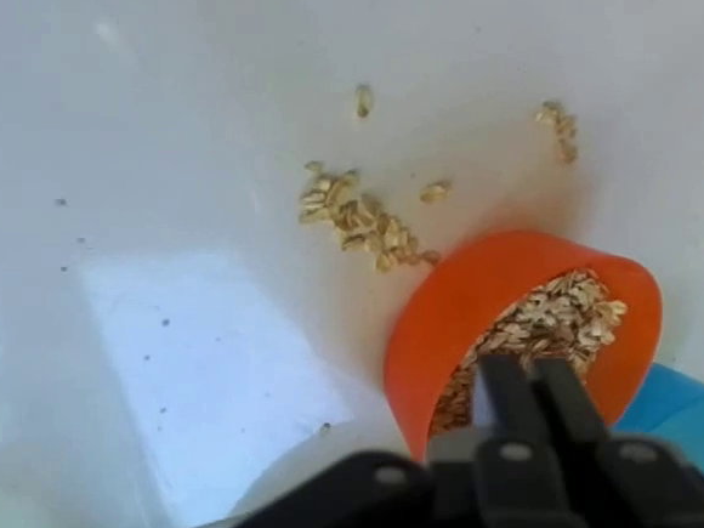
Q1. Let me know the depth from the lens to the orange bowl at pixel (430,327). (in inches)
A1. 13.0

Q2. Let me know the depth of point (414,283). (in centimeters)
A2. 34.0

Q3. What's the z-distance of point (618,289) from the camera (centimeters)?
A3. 35.6

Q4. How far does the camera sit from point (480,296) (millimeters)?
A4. 322

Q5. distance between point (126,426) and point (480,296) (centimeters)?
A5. 13.3

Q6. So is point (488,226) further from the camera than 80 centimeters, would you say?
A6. no

